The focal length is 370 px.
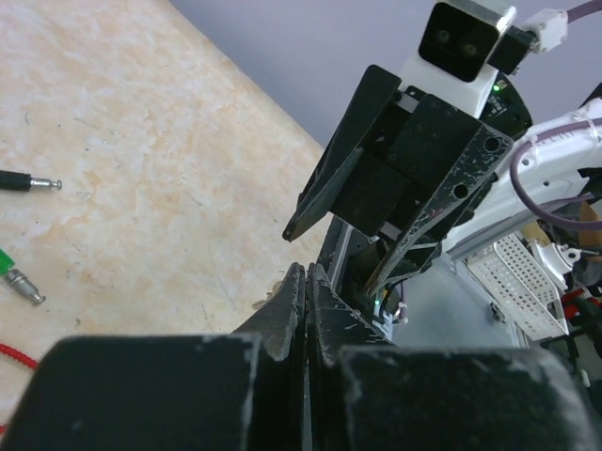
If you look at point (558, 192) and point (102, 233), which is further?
point (558, 192)

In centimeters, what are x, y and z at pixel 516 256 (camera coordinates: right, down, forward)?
(59.0, 8.4, 101.9)

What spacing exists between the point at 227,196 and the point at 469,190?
0.35m

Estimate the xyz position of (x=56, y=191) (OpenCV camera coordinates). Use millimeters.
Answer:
(-236, -33, 345)

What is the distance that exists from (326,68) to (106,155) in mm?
463

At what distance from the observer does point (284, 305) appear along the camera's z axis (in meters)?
0.10

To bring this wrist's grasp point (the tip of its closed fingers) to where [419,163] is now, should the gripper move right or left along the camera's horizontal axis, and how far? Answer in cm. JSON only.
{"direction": "right", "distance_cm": 6.9}

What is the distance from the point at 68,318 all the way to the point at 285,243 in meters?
0.28

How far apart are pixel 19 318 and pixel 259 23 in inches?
24.96

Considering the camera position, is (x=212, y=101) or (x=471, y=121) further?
(x=212, y=101)

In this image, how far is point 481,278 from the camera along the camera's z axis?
0.89m

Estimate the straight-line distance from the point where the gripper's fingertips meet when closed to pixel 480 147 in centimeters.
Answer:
13.2

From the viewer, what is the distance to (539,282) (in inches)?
40.72

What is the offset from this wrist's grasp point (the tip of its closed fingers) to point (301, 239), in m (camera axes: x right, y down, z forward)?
(-0.008, 0.000, 0.403)

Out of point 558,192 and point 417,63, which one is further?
point 558,192

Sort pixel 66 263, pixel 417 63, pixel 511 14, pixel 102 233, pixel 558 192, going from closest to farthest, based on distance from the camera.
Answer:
pixel 511 14
pixel 417 63
pixel 66 263
pixel 102 233
pixel 558 192

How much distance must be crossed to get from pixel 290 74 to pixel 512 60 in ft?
1.93

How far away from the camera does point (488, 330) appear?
79.7cm

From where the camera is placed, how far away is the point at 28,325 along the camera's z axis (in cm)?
27.5

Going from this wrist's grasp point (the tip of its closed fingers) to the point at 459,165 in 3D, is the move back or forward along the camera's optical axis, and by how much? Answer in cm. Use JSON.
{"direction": "forward", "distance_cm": 5.9}

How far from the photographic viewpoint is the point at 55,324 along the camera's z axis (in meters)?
0.29

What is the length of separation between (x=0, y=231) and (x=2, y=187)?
0.132 feet

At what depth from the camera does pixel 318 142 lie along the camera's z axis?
0.80 m

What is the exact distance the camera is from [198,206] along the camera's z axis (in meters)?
0.45

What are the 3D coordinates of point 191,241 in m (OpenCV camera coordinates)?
(-0.130, 0.017, 0.417)

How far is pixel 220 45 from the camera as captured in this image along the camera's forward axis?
73.4 cm

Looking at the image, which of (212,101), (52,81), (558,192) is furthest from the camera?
(212,101)
